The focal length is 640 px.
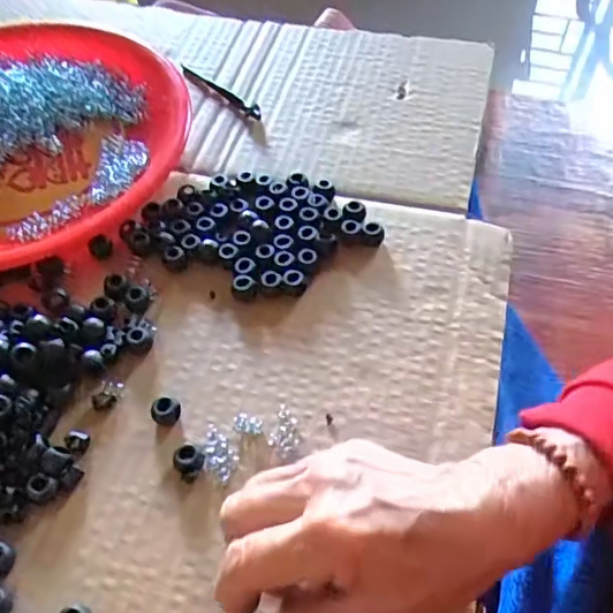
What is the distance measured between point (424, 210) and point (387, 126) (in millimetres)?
88

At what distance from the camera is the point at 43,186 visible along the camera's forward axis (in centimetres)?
44.1

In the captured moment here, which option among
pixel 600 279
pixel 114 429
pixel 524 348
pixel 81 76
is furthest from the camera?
pixel 81 76

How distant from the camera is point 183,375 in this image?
1.188ft

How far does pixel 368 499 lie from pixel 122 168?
0.984 feet

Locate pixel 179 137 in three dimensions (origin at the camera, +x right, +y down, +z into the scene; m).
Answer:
(-0.090, -0.119, 0.453)

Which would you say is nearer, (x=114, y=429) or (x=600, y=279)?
(x=114, y=429)

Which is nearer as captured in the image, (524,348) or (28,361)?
(28,361)

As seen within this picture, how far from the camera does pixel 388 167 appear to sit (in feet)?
1.485

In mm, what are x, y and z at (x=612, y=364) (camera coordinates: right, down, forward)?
(142, 27, 299)

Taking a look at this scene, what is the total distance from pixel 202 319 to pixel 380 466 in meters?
0.158

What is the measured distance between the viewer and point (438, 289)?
39.2cm

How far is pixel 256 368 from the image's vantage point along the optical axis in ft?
1.189

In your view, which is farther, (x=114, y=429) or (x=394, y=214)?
(x=394, y=214)

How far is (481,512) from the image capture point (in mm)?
248

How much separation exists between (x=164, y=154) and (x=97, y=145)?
0.182ft

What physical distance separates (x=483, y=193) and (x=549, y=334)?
12.5cm

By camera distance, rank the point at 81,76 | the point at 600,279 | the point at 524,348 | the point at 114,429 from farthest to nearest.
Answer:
the point at 81,76 → the point at 600,279 → the point at 524,348 → the point at 114,429

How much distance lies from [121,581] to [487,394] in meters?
0.207

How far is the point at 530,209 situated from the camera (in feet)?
1.516

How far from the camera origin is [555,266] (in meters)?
0.428

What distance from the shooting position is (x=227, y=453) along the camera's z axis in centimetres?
33.0

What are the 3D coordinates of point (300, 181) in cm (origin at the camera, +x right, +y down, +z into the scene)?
(-0.4, -8.4, 43.5)
